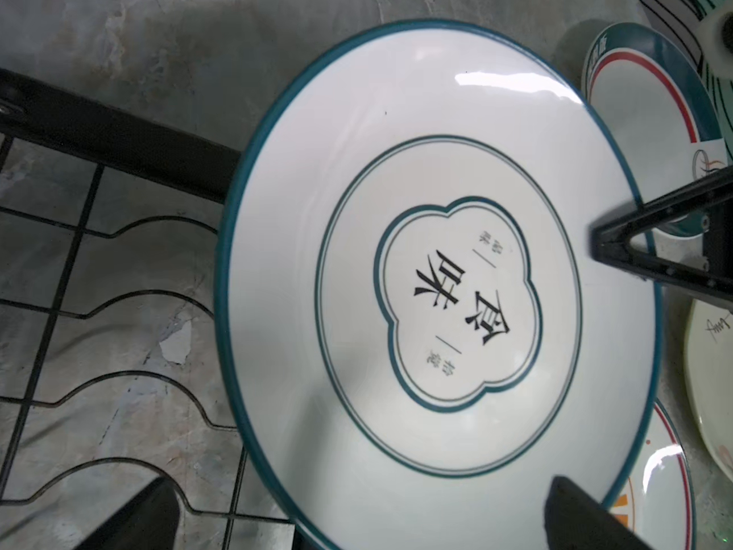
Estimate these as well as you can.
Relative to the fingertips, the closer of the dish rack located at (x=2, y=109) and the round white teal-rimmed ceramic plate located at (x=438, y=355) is the round white teal-rimmed ceramic plate.
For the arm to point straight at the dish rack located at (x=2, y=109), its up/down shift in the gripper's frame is 7.4 cm up.
